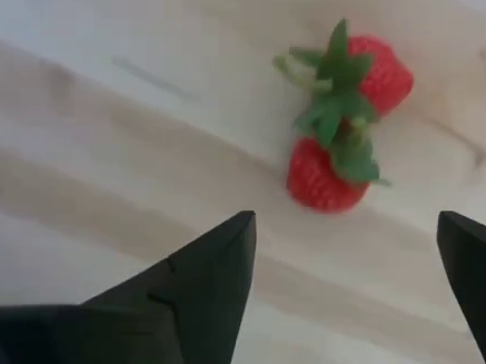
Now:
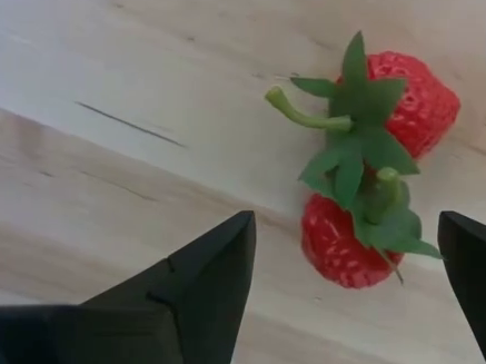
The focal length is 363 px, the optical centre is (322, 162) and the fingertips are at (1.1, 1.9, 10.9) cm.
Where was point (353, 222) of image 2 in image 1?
[331, 160]
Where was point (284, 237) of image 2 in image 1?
[268, 179]
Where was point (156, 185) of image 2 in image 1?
[164, 130]
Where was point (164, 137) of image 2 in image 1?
[176, 90]
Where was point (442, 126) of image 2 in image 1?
[400, 92]
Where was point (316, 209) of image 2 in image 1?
[302, 150]
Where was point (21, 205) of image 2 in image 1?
[45, 143]
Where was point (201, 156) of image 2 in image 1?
[206, 107]
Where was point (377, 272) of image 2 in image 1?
[347, 198]
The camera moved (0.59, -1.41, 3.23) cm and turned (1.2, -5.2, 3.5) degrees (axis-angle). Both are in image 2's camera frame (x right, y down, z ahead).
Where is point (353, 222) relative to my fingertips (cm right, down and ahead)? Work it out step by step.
Match in image 1: (331, 160)
Lens distortion: small
With the camera's turn undone = (331, 160) rotated by (-1.2, 5.2, -3.5) degrees = (364, 166)
Disparity in y = 166 - 222 = -56 px
Pixels from centre = 166 - 162 = 4 px
Depth = (focal length * move down - pixels from centre * move ahead) / disparity = (363 * (-1.41) - 4 * 3.23) / (-56) = (-511.83 - 12.92) / (-56) = -524.75 / (-56) = 9.4 cm
Right of the camera = (x - centre x) * depth / focal length = (353 - 322) * 9.4 / 363 = 0.8 cm
Down from the camera = (y - centre y) * depth / focal length = (222 - 162) * 9.4 / 363 = 1.6 cm
From the fingertips = (right, down, depth) - fingertips = (0.8, 1.6, 9.4) - (1.1, 1.9, 10.9) = (-0.3, -0.3, -1.5) cm
Would closing now pinch that exact spot? yes
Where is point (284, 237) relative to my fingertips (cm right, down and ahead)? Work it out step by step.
Match in image 1: (268, 179)
Lens distortion: small
With the camera's turn undone = (268, 179) rotated by (-1.2, 5.2, -3.5) degrees = (303, 189)
Disparity in y = 189 - 237 = -48 px
Pixels from centre = 189 - 162 = 27 px
Depth = (focal length * move down - pixels from centre * move ahead) / disparity = (363 * (-1.41) - 27 * 3.23) / (-48) = (-511.83 - 87.21) / (-48) = -599.04 / (-48) = 12.5 cm
Right of the camera = (x - centre x) * depth / focal length = (284 - 322) * 12.5 / 363 = -1.3 cm
Down from the camera = (y - centre y) * depth / focal length = (237 - 162) * 12.5 / 363 = 2.6 cm
From the fingertips = (right, down, depth) - fingertips = (-1.3, 2.6, 12.5) - (1.1, 1.9, 10.9) = (-2.4, 0.7, 1.6) cm
Would closing now pinch that exact spot? maybe
